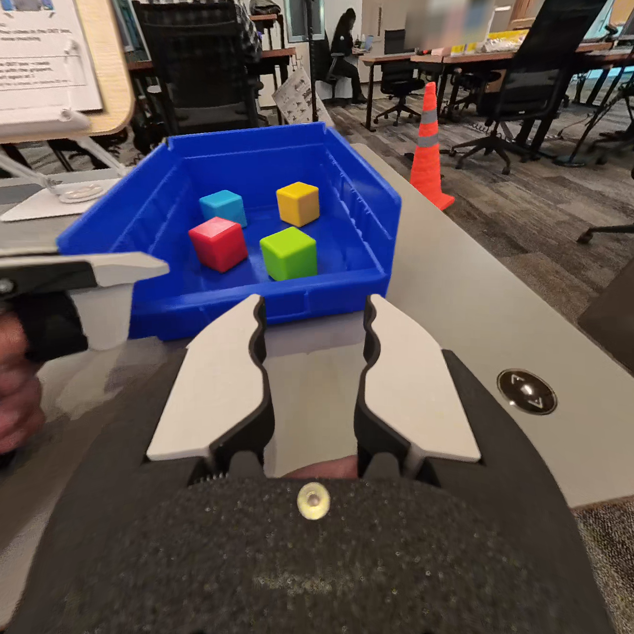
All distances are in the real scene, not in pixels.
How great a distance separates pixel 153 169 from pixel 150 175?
1.5 cm

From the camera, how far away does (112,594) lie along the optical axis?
3.9 cm

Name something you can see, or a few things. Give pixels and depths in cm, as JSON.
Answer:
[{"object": "seated person", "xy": [346, 50], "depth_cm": 465.4}, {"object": "stand", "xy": [116, 96], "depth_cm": 36.0}]

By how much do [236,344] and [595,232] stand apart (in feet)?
7.630

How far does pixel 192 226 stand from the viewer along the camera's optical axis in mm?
347

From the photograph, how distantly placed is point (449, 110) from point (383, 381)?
5095 mm

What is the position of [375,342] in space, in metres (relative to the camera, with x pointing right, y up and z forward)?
(0.021, -0.009, 0.095)

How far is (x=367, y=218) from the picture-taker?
224mm

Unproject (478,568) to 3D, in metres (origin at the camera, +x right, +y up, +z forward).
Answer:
(0.025, -0.039, 0.042)

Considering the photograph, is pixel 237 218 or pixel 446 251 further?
pixel 237 218

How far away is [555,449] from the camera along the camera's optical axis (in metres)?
0.156

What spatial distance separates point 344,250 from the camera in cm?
29.7

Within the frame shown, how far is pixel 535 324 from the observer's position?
0.223 m

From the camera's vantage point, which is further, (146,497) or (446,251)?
(446,251)

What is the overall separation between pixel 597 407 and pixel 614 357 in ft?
4.119

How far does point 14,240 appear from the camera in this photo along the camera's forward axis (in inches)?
15.37

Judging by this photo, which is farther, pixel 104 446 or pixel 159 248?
pixel 159 248

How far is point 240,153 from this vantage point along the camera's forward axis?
1.222 feet
